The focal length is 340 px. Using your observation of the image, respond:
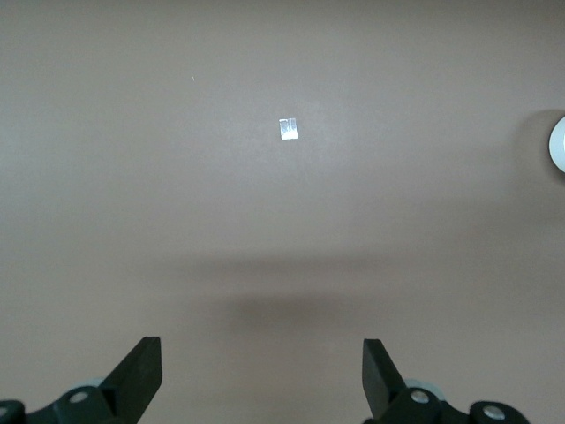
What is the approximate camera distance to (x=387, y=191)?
1.704ft

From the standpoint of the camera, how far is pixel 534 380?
0.543 meters

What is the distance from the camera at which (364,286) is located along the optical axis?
533 millimetres

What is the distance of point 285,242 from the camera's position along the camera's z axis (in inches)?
20.80

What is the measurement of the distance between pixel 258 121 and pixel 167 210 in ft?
0.638

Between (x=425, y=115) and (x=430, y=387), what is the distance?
1.398ft

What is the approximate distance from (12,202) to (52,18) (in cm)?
28.3

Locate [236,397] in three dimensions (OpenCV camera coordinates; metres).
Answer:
(-0.080, 0.296, 0.552)

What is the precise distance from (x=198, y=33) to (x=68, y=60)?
0.199 meters

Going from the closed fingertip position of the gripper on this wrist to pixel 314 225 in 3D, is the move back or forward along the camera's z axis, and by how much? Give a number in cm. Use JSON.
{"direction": "forward", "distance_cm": 36.1}

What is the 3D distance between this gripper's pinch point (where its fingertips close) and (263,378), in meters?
0.434

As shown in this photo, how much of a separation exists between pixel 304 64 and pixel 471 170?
298mm

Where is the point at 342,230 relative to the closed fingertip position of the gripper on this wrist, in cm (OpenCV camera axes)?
(9.7, -3.9, 36.1)

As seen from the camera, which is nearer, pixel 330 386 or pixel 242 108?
pixel 242 108

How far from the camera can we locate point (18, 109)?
0.514 m

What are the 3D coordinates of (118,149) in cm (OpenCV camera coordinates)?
(-25.4, -10.1, 51.9)

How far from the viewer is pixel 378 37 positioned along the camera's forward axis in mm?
500

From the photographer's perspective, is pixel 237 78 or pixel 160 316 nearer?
pixel 237 78

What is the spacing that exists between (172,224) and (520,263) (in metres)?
0.543

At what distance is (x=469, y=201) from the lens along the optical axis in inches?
20.44

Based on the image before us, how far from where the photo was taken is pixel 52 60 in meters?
0.508

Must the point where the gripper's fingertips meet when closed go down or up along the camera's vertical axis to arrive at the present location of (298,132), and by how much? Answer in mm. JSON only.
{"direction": "up", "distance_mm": 186}

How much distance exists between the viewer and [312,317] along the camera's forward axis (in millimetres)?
539

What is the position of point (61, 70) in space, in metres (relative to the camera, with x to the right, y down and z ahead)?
(-0.336, -0.218, 0.509)
